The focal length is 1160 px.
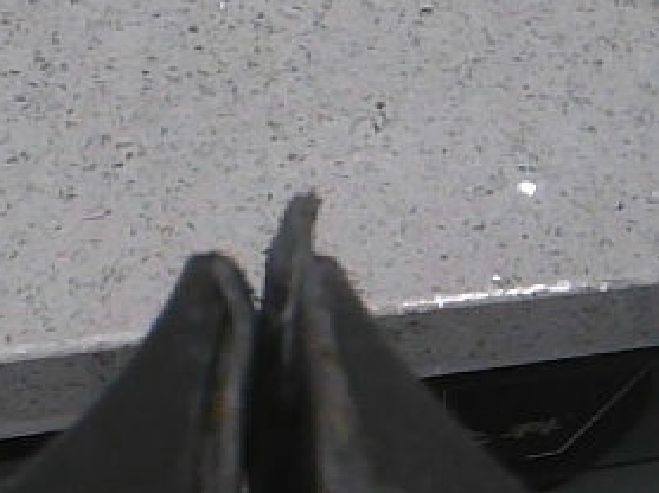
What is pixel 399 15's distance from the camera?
35.2 centimetres

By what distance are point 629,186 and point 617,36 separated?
2.18 inches

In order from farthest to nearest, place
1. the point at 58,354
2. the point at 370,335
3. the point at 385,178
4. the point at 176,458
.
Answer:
the point at 385,178, the point at 58,354, the point at 370,335, the point at 176,458

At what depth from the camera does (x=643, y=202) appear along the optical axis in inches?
12.86

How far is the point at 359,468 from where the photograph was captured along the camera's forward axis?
0.268 feet

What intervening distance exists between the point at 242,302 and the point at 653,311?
0.762 feet

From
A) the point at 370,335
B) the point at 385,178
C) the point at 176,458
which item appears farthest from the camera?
the point at 385,178

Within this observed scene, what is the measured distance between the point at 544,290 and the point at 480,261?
18 mm

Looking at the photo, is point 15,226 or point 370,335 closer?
point 370,335

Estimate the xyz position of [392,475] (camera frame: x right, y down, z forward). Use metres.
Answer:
(0.004, 0.015, 0.080)

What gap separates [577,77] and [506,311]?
0.081 m

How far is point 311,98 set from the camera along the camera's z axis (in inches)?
13.07

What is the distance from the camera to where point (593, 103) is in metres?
0.343

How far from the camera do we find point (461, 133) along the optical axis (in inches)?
13.07

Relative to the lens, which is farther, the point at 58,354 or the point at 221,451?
the point at 58,354

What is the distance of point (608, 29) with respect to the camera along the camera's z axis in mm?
359

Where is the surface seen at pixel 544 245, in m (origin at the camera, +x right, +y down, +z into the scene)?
(0.057, -0.001, 0.316)

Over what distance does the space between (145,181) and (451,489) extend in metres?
0.241

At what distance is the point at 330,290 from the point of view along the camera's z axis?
111 mm

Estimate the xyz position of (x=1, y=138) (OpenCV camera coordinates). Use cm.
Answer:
(-8.9, -2.9, 31.3)

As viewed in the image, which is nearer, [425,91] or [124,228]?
[124,228]

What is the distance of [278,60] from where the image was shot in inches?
13.29

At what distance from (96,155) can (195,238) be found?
0.123 feet
